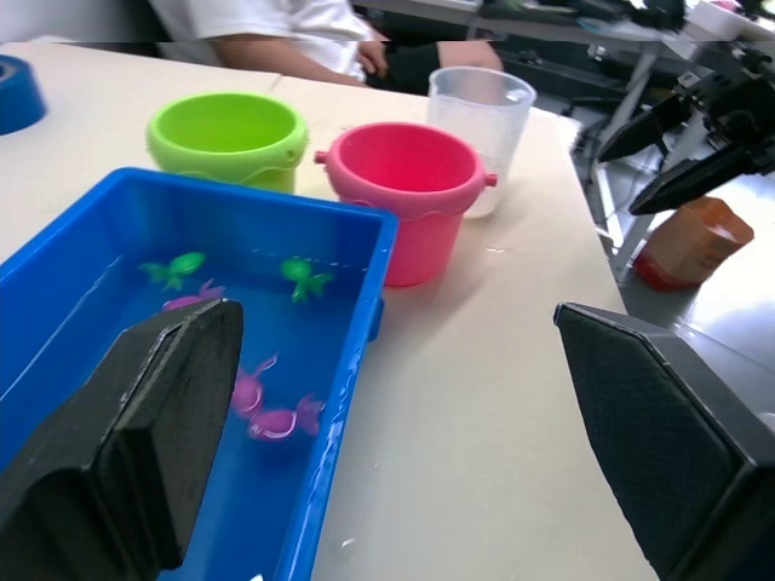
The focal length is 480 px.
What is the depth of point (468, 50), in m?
0.925
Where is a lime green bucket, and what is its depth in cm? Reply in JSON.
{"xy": [259, 154], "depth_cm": 34.7}
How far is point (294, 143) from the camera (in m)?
0.369
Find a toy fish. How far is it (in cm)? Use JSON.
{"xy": [184, 265], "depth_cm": 34.1}
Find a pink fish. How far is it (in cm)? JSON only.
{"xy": [206, 289], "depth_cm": 33.5}
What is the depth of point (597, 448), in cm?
8.6
